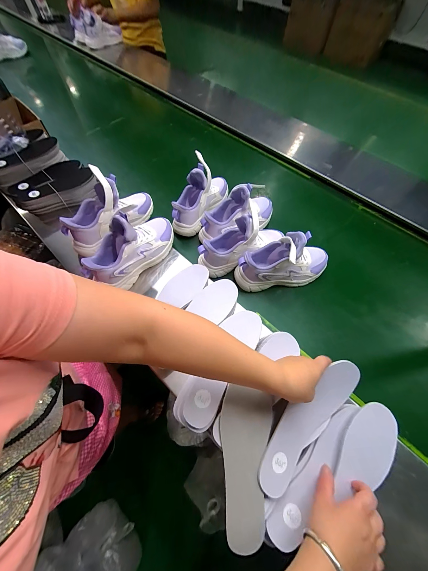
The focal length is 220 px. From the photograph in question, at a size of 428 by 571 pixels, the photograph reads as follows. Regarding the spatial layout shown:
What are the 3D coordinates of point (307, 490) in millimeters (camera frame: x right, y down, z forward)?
(142, 312, 330)

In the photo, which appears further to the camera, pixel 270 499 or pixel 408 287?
pixel 408 287

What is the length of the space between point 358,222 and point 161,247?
61.5cm

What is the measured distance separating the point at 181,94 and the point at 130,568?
6.388 feet

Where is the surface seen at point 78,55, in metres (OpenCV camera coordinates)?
(-0.771, -1.307, 1.232)

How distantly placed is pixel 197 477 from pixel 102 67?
1.894m

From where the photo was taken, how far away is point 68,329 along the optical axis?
17.6 cm

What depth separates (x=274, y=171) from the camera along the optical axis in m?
0.795

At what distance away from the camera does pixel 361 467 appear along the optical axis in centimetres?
33.9

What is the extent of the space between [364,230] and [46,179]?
3.187 feet

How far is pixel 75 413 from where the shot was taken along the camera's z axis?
0.363 m

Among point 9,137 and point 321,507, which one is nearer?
point 321,507

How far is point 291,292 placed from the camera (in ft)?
1.875

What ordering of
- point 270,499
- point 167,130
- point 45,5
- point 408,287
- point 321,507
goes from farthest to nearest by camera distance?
1. point 45,5
2. point 167,130
3. point 408,287
4. point 270,499
5. point 321,507

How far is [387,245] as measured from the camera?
643mm

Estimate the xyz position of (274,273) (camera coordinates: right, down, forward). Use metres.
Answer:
(0.144, -0.029, 0.520)

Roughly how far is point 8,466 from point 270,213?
0.695 meters

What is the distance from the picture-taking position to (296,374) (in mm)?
293

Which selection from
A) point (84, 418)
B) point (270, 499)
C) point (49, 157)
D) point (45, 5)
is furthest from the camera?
point (45, 5)

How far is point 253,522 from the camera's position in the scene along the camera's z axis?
0.303 metres

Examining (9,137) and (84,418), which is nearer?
(84,418)

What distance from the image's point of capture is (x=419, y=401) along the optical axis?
0.530 m

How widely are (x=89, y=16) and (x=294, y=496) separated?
1917mm
